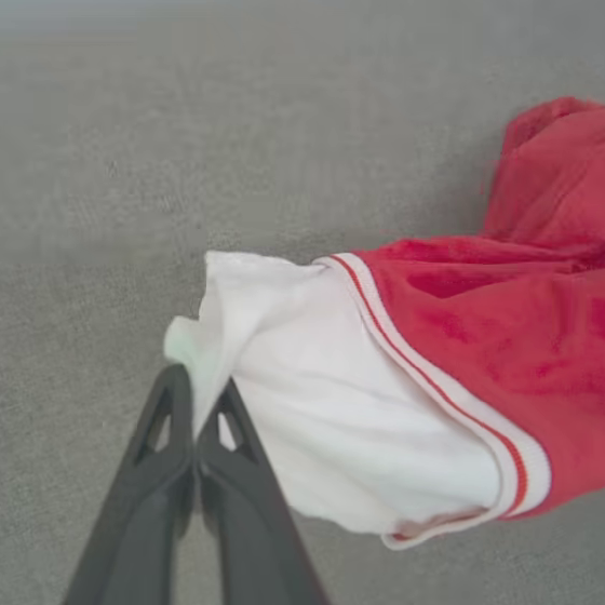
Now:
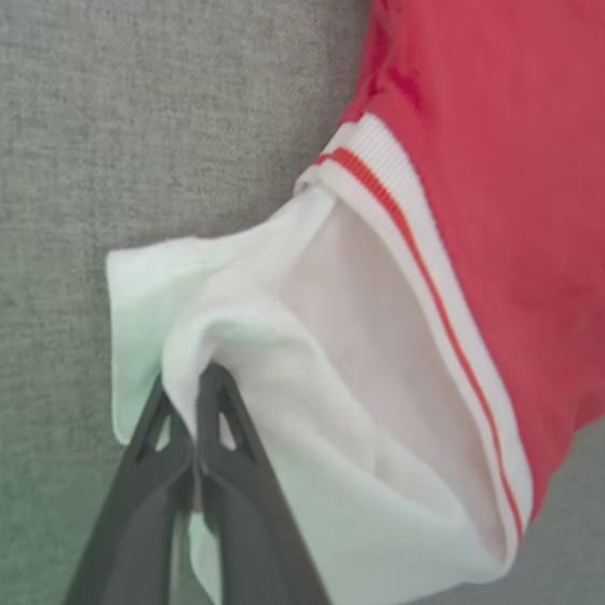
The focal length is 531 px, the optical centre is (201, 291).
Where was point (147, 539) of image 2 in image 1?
on the gripper
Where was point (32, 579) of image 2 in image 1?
out of view
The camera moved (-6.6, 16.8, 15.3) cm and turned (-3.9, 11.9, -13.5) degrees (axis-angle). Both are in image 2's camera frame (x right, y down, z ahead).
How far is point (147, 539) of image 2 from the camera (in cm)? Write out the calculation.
Same point in image 1: it moves with the camera, so can't triangulate
Depth by eye ~ 6.3 cm
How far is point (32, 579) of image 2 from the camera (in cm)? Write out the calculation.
Same point in image 1: out of view, so can't triangulate
Depth by eye ~ 9.6 cm
